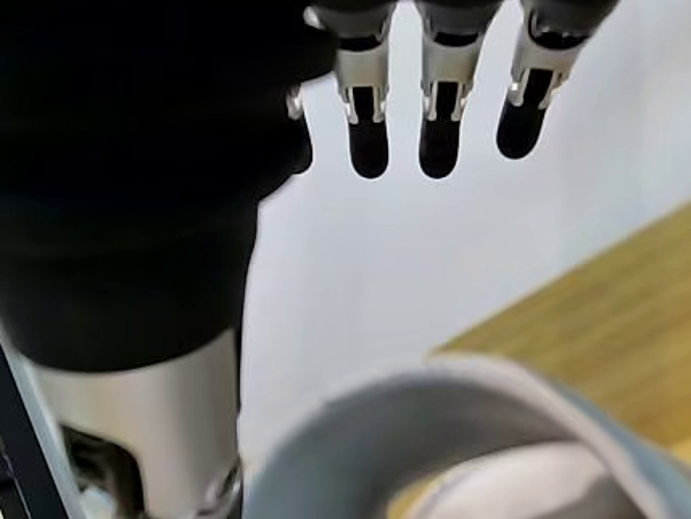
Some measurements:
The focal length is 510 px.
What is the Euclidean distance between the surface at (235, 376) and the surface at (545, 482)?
About 15.7 cm

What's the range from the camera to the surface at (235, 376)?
About 7.8 cm

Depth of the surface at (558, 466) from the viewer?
About 18.7 cm

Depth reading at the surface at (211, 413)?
About 7.1 cm

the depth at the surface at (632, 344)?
About 21.4 cm

